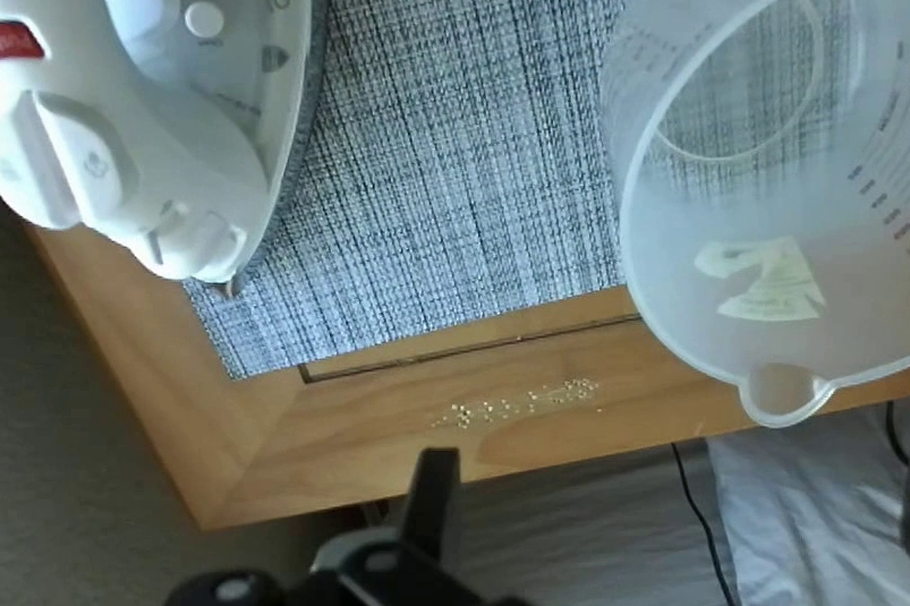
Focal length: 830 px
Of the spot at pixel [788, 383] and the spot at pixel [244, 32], the spot at pixel [788, 383] is higher.
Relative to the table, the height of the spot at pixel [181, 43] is 5.6 centimeters.
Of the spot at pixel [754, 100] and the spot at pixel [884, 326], the spot at pixel [754, 100] is lower.
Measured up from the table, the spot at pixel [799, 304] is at 8.1 centimeters.
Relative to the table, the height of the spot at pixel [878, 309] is 9.7 centimeters.
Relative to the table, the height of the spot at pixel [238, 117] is 4.9 centimeters.
